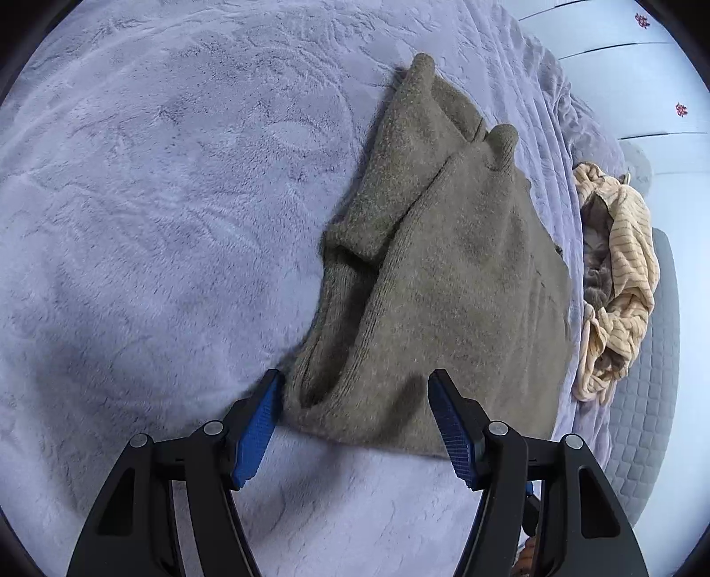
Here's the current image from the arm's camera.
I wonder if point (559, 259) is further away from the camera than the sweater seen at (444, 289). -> yep
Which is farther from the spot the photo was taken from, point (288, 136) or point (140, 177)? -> point (288, 136)
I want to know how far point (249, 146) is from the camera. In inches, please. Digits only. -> 3.8
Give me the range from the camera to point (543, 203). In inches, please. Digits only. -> 12.1
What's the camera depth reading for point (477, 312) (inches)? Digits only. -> 6.0
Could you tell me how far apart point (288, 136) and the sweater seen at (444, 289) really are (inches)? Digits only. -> 4.3
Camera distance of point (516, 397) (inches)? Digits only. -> 8.7
